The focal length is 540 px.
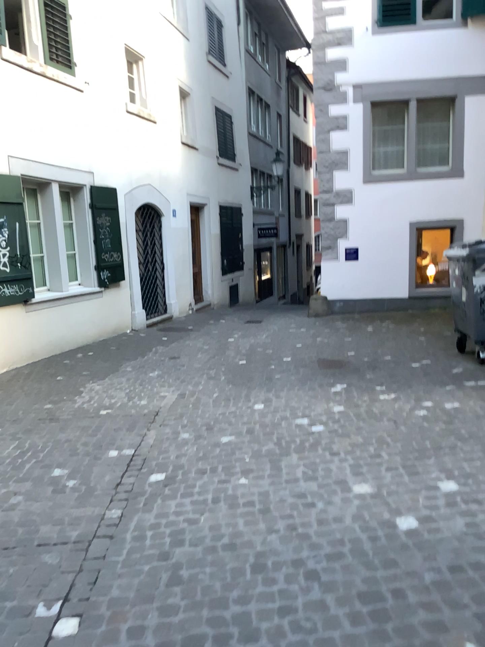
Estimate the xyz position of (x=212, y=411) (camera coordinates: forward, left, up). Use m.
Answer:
(4.82, 0.26, -0.86)

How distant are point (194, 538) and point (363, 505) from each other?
0.90 metres

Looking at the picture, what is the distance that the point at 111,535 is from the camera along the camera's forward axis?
2.81 metres

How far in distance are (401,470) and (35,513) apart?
85.4 inches

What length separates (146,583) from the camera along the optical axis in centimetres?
235

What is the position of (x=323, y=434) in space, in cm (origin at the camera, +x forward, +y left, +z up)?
(394, -60, -87)

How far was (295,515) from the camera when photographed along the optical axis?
110 inches

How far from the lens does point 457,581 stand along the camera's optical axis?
2127 mm

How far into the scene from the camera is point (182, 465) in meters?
3.68

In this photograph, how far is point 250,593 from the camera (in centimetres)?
219

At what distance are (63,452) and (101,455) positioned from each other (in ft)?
1.05

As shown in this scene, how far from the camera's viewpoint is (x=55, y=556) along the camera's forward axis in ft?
8.68

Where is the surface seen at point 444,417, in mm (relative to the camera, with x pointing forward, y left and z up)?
(3988, -1512, -749)

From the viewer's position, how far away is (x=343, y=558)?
2363mm

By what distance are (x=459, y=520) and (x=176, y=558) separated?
1358mm

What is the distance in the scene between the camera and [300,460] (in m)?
3.52
